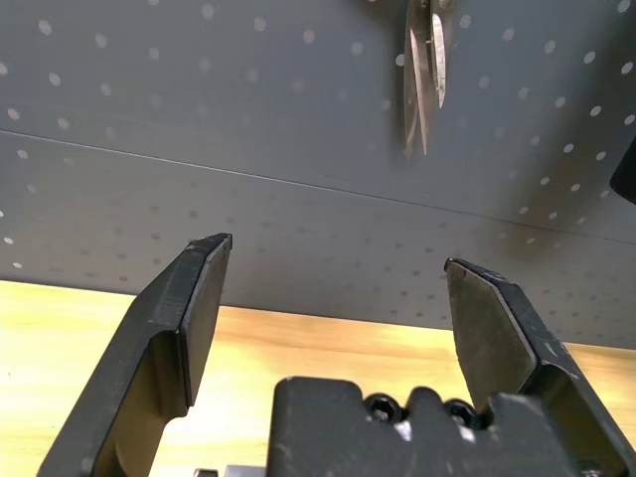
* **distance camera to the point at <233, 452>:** 23.0 cm
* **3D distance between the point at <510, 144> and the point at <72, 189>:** 25.7 cm
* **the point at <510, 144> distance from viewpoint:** 22.7 cm
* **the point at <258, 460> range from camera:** 23.0 cm
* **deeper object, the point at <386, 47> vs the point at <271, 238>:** The point at <271, 238>
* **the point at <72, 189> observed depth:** 22.5 cm
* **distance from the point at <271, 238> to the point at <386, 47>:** 13.4 cm
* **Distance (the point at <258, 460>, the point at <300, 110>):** 20.1 cm
